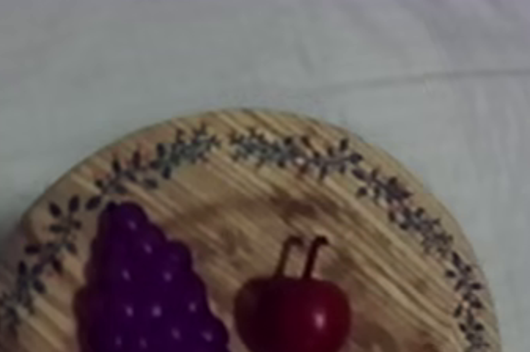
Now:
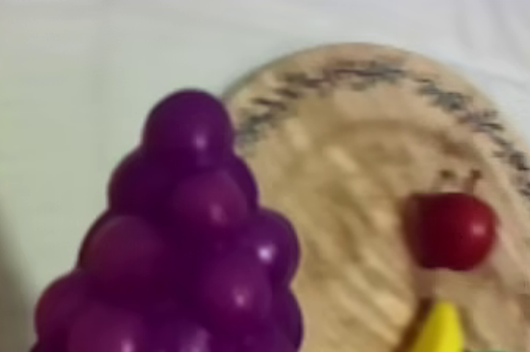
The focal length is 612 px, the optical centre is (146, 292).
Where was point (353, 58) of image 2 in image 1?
[140, 150]
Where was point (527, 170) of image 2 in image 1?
[407, 196]
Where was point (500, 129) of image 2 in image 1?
[358, 159]
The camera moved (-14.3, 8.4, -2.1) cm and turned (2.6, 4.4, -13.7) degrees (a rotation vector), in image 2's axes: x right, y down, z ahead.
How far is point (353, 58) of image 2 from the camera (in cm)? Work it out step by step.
In image 1: (140, 150)
Lens distortion: too large to triangulate
Depth by eye: about 35.1 cm
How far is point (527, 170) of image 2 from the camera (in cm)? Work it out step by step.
In image 1: (407, 196)
Lens distortion: too large to triangulate
Depth by eye: about 38.0 cm
